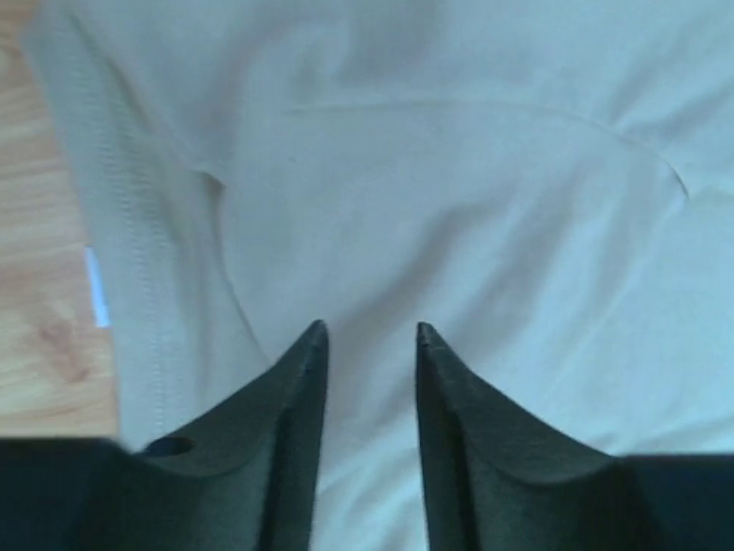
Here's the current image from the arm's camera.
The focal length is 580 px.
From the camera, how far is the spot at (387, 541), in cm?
26.6 cm or so.
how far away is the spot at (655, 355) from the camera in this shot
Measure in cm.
I'd say 27.1 cm.
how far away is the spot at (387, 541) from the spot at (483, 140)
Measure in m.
That's roughly 0.182 m.
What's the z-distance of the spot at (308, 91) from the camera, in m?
About 0.203 m from the camera.
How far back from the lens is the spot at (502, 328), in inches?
The depth is 9.7 in.
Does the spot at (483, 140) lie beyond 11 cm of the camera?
Yes.
